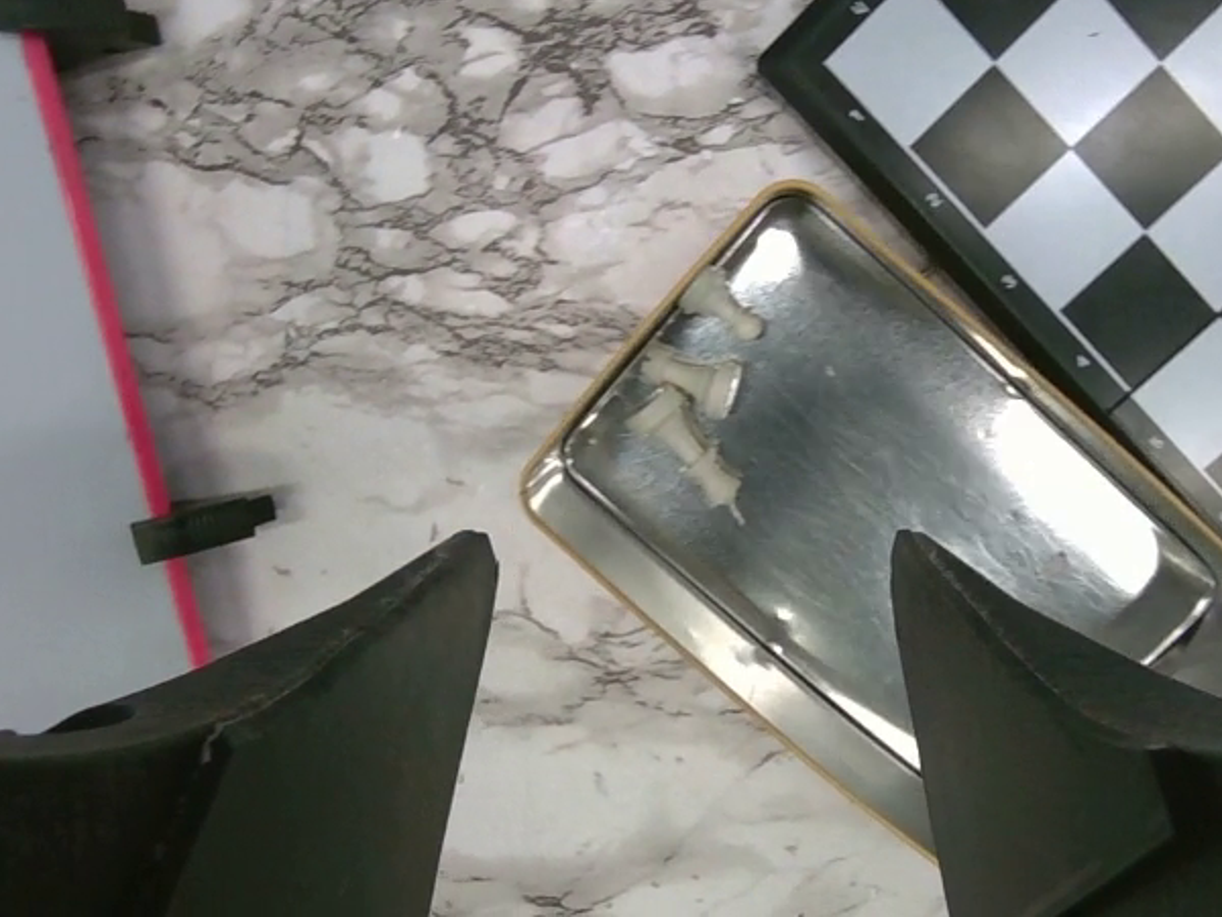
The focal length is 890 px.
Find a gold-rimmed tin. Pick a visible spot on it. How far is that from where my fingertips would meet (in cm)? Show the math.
Where the fingertips would meet: at (690, 550), depth ≈ 14.9 cm
Gold-rimmed tin: at (923, 451), depth ≈ 27.5 cm
Ahead = object depth - fingertip depth = 27.5 - 14.9 = 12.6 cm
Right of the fingertips ≈ 6.6 cm
Down from the fingertips ≈ -1.5 cm
Distance = √(ahead² + right² + down²) = √(12.6² + 6.6² + (-1.5)²) = 14.3 cm
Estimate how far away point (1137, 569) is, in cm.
27.7
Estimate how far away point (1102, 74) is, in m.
0.238
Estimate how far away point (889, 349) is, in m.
0.269
